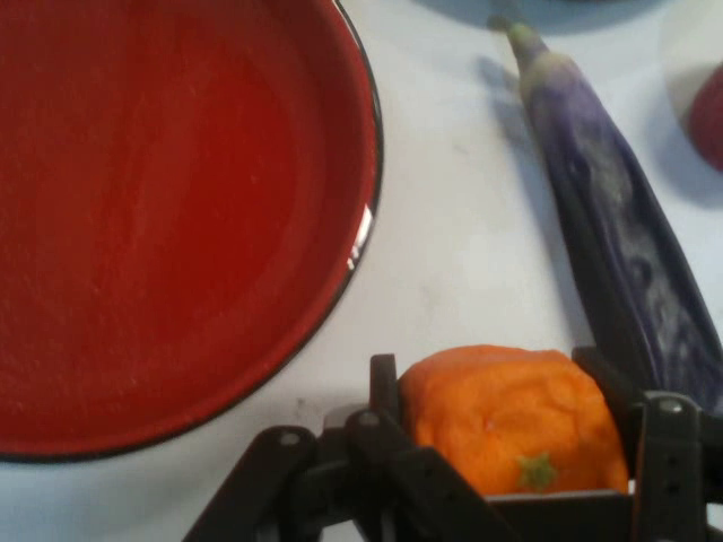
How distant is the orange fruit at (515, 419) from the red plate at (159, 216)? 20.0 cm
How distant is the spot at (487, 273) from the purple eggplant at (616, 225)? 5.7 cm
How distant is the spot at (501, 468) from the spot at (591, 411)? 2.4 cm
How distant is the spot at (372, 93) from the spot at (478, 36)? 8.1 cm
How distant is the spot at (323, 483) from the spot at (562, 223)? 21.6 cm
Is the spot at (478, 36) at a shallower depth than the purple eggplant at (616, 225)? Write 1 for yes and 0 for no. 0
